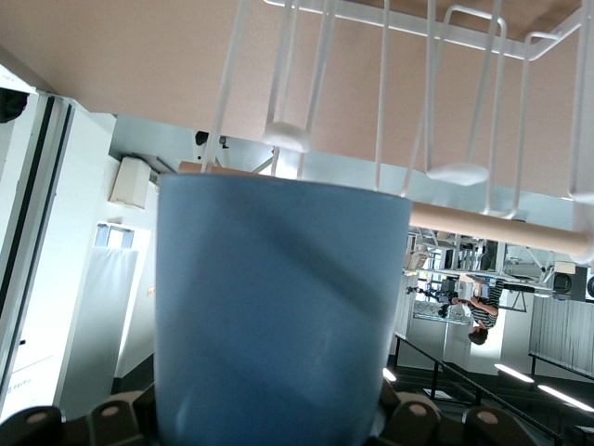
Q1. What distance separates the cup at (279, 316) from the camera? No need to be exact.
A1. About 0.08 m.

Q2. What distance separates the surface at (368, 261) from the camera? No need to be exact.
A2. About 0.09 m.

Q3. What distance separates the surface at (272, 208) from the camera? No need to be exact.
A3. About 0.08 m.

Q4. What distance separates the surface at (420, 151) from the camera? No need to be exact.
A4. About 0.56 m.

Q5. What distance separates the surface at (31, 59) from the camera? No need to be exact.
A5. About 0.45 m.

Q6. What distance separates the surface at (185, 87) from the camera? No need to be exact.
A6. About 0.47 m.

